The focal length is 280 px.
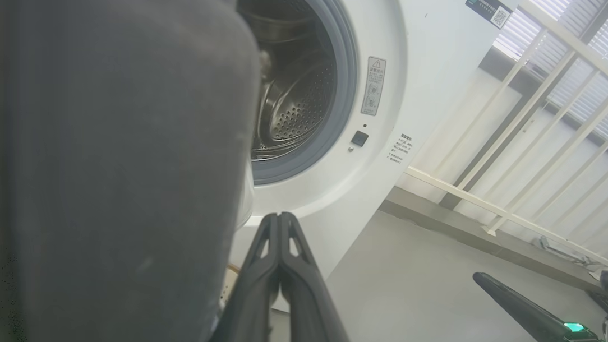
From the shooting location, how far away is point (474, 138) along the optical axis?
1.213m

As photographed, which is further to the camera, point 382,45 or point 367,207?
point 367,207

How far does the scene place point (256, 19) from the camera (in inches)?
14.62

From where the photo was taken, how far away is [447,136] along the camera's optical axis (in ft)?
4.085

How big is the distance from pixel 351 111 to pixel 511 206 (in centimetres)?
134.6

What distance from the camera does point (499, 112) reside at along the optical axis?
1152 mm

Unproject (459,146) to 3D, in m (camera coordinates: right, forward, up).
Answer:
(0.669, 1.235, 0.105)

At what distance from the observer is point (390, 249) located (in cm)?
103.7

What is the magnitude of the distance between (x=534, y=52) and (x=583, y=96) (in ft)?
1.050

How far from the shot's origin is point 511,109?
3.739ft

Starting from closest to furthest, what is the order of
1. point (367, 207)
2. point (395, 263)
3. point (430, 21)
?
point (430, 21) → point (367, 207) → point (395, 263)

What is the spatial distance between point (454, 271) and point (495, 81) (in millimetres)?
748

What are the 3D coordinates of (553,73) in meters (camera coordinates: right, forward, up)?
(0.882, 1.002, 0.345)

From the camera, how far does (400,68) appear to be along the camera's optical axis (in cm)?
37.9

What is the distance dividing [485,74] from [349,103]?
95.1 cm

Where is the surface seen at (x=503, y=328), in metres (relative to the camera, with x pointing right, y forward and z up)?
(0.653, 0.923, -0.515)

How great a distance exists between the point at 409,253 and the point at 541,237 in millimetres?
932

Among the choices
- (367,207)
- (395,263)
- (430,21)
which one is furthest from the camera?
(395,263)

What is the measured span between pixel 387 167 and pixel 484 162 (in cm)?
106.6

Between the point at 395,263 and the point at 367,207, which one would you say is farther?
the point at 395,263

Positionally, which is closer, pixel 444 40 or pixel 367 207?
pixel 444 40

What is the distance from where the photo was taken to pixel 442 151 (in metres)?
1.284

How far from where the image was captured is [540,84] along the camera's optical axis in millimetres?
1051
